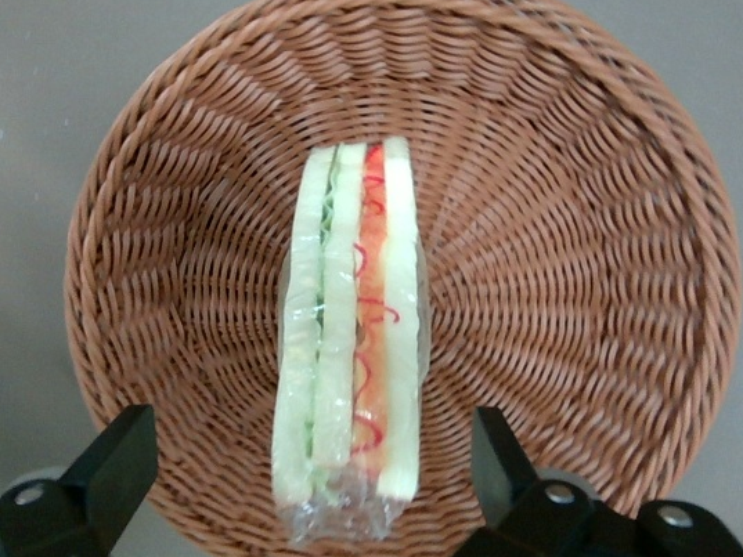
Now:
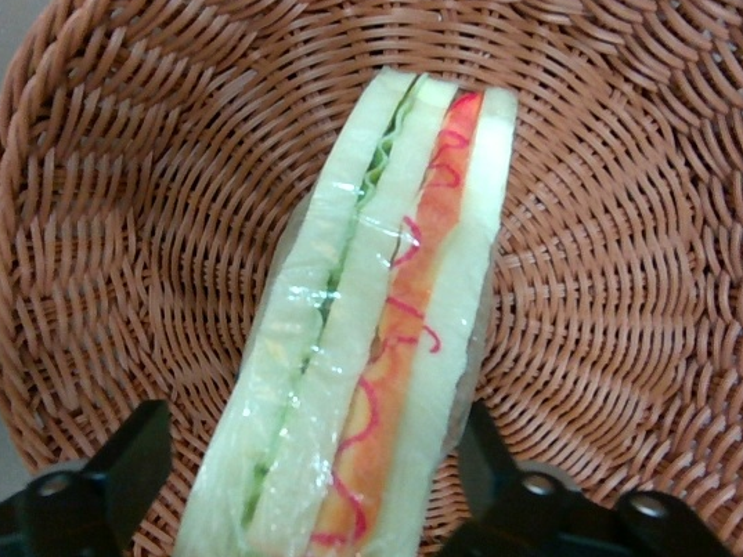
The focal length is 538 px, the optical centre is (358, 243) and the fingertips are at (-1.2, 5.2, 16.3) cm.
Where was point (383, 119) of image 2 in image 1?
[322, 184]
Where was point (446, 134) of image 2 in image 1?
[367, 180]
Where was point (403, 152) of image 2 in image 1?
[341, 202]
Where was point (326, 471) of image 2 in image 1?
[348, 412]
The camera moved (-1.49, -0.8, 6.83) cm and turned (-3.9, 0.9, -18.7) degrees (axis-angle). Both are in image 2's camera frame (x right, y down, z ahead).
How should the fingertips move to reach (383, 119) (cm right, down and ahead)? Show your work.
Same point in image 1: (322, 184)
Lens distortion: small
With the camera's turn undone = (322, 184) rotated by (3.9, -0.9, 18.7) degrees = (340, 137)
Disparity in x = 340 - 383 = -43 px
Pixels from centre = 340 - 358 = -18 px
Depth = (focal length * move right - pixels from centre * move ahead) / disparity = (538 * (-1.49) - (-18) * 6.83) / (-43) = (-801.62 - (-122.94)) / (-43) = -678.68 / (-43) = 15.8 cm
Right of the camera = (x - centre x) * depth / focal length = (383 - 358) * 15.8 / 538 = 0.7 cm
Down from the camera = (y - centre y) * depth / focal length = (119 - 243) * 15.8 / 538 = -3.6 cm
Offset = (right, down, depth) - fingertips = (0.7, -3.6, 15.8) - (-1.2, 5.2, 16.3) = (1.9, -8.8, -0.5) cm
Between the fingers? no
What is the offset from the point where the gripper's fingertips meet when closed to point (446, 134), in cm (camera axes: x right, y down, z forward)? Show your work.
Same point in image 1: (367, 180)
Lens distortion: small
With the camera's turn undone = (367, 180) rotated by (3.9, -0.9, 18.7) degrees = (385, 148)
Disparity in x = 385 - 446 = -61 px
Pixels from centre = 385 - 358 = 27 px
Depth = (focal length * move right - pixels from centre * move ahead) / disparity = (538 * (-1.49) - 27 * 6.83) / (-61) = (-801.62 - 184.41) / (-61) = -986.03 / (-61) = 16.2 cm
Right of the camera = (x - centre x) * depth / focal length = (446 - 358) * 16.2 / 538 = 2.6 cm
Down from the camera = (y - centre y) * depth / focal length = (134 - 243) * 16.2 / 538 = -3.3 cm
Offset = (right, down, depth) - fingertips = (2.6, -3.3, 16.2) - (-1.2, 5.2, 16.3) = (3.8, -8.5, -0.1) cm
Between the fingers? no
